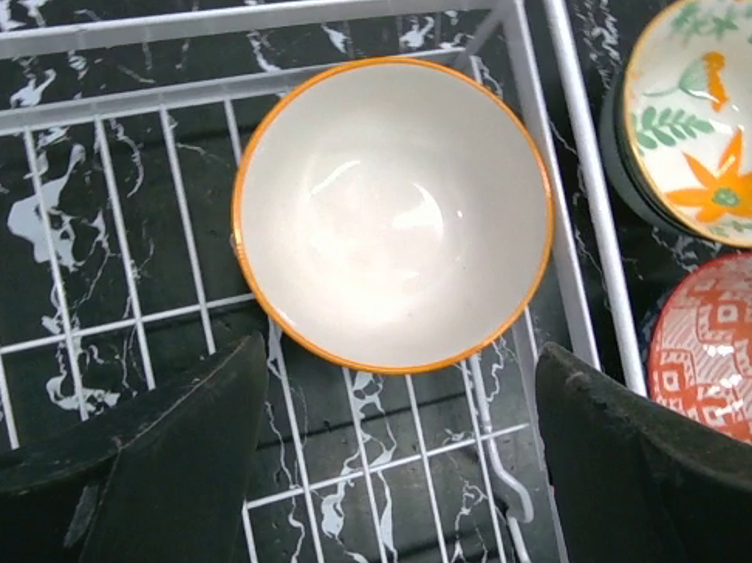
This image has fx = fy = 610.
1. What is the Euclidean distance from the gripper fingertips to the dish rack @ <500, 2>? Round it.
6 inches
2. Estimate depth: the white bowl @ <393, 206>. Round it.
10 inches
